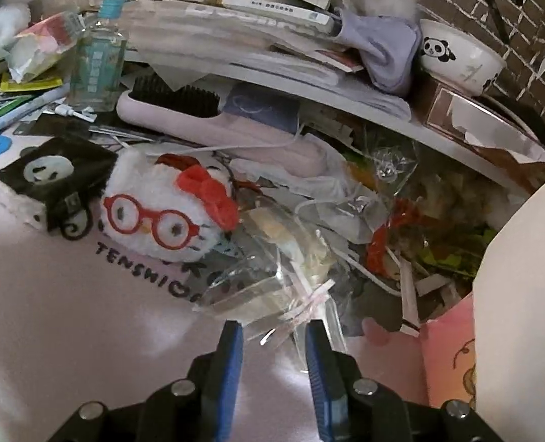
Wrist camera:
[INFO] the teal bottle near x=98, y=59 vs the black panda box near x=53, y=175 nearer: black panda box
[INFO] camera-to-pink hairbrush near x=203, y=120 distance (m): 0.243
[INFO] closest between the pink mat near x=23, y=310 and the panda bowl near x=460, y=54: pink mat
